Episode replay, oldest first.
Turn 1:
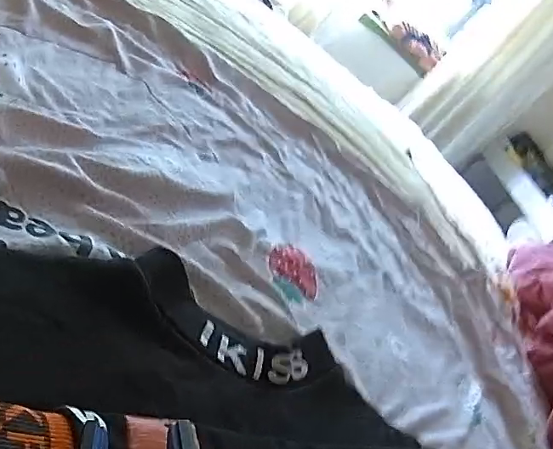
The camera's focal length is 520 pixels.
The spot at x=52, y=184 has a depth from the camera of 292 mm.
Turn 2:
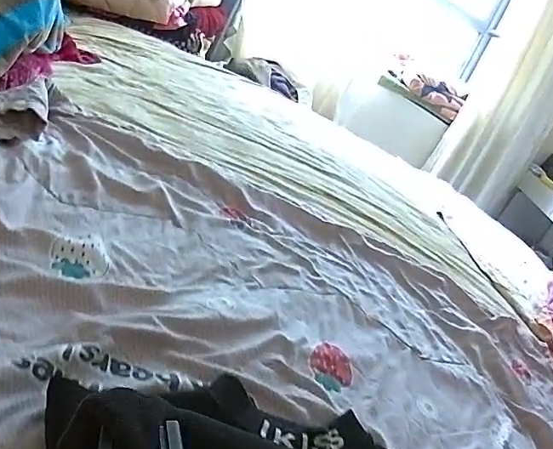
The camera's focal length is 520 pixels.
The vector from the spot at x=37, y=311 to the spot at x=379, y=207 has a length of 927 mm.
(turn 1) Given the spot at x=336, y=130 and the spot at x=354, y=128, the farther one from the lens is the spot at x=354, y=128.
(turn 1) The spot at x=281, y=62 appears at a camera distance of 1066 mm.
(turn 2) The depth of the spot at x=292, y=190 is 984 mm.
